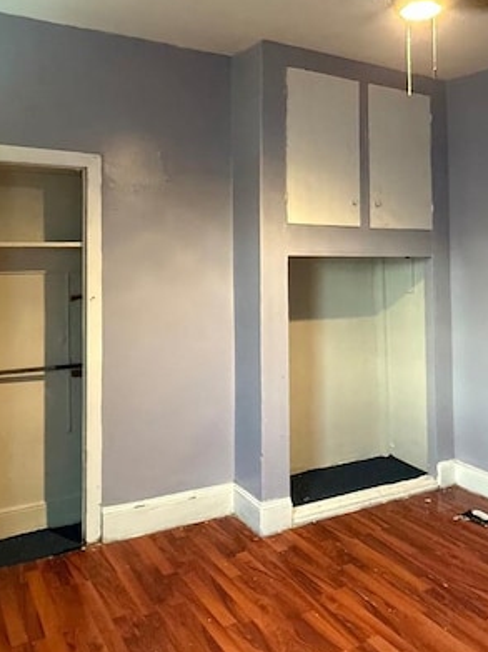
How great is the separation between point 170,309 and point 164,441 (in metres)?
0.70

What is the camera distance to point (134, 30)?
260 cm

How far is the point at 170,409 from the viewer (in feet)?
10.0

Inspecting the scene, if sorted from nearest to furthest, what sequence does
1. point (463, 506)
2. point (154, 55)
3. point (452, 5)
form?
point (452, 5) < point (154, 55) < point (463, 506)

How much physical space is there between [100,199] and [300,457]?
223 centimetres

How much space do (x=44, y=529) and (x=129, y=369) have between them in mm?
994

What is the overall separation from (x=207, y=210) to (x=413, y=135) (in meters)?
1.44

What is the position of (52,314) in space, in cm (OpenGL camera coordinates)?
(-106, 9, -299)

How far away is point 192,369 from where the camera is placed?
309 centimetres

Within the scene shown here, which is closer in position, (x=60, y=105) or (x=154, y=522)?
(x=60, y=105)

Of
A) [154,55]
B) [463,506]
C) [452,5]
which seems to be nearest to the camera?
[452,5]

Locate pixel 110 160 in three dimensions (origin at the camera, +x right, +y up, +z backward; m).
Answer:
(-0.70, 0.87, -2.71)

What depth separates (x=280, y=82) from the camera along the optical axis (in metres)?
2.83

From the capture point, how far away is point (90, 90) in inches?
103

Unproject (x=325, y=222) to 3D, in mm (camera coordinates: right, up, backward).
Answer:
(453, 616, -3101)

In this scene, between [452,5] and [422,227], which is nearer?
[452,5]

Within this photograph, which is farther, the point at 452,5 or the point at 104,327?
the point at 104,327

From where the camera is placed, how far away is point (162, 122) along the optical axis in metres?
2.82

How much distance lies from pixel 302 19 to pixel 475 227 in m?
1.73

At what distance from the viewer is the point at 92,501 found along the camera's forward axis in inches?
114

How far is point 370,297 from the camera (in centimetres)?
407

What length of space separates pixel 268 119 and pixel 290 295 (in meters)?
1.32

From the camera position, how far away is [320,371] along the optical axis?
155 inches
